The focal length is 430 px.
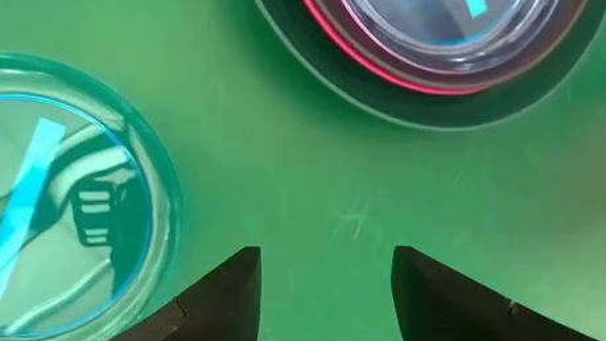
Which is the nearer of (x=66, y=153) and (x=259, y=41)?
(x=66, y=153)

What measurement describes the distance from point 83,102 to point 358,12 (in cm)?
14.8

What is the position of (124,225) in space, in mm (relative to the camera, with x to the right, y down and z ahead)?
(-94, 29, 220)

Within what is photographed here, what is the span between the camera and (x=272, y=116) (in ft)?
0.807

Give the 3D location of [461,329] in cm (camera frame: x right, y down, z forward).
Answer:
(2.7, 2.7, 7.2)

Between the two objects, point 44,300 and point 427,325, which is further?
point 44,300

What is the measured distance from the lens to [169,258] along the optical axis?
8.99 inches

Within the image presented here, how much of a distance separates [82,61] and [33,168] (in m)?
0.059

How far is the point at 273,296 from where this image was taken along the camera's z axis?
248 mm

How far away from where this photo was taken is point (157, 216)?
225 millimetres

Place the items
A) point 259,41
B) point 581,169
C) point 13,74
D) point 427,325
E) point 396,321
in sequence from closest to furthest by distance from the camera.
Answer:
1. point 427,325
2. point 13,74
3. point 259,41
4. point 396,321
5. point 581,169

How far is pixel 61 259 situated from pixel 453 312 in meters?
0.203

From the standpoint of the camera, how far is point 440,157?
0.282m

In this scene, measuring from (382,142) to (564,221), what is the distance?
0.529ft

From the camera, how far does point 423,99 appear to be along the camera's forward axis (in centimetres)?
24.5

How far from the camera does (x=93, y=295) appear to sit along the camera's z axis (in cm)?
21.5

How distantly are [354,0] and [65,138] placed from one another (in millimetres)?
164

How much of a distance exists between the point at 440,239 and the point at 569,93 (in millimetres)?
146

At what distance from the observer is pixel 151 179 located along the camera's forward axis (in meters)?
0.224

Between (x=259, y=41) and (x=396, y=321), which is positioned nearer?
(x=259, y=41)

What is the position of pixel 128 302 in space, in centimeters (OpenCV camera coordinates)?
(-9.3, 7.0, 22.1)

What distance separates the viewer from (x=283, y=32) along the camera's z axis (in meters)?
0.211

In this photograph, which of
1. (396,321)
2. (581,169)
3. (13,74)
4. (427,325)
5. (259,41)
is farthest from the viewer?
(581,169)
